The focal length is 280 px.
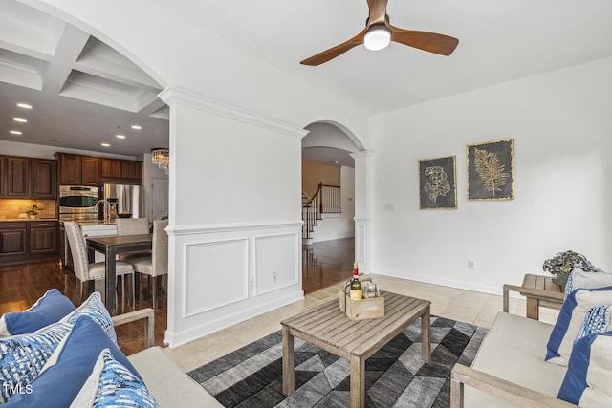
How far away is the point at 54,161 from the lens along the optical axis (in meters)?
6.32

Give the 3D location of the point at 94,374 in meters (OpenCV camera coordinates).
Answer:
(-0.43, 0.34, 0.56)

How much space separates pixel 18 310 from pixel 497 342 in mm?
4495

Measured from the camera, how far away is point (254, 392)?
1.73m

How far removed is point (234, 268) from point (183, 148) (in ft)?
4.12

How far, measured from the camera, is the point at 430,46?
6.98ft

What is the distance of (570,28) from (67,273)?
754 cm

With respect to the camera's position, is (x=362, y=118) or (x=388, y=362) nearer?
(x=388, y=362)

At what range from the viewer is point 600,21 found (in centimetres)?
245

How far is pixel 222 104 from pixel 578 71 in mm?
4009

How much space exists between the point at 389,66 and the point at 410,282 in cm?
305

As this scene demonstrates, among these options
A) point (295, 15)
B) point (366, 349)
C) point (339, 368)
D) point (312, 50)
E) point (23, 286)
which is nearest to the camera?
point (366, 349)

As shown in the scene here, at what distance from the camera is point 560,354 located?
4.17ft

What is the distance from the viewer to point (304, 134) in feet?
12.0

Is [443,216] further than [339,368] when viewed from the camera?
Yes

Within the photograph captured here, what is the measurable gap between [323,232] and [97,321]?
8.83m

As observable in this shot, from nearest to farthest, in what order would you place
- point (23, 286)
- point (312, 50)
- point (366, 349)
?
point (366, 349), point (312, 50), point (23, 286)

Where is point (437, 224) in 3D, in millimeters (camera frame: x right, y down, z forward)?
(1973, 301, 4180)

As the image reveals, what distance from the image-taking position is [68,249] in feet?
17.1

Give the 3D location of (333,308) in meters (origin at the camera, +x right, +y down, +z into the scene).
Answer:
(0.19, 0.74, 1.96)

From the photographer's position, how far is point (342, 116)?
425 cm

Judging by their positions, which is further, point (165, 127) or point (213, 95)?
point (165, 127)

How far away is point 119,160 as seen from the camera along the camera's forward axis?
23.0 feet
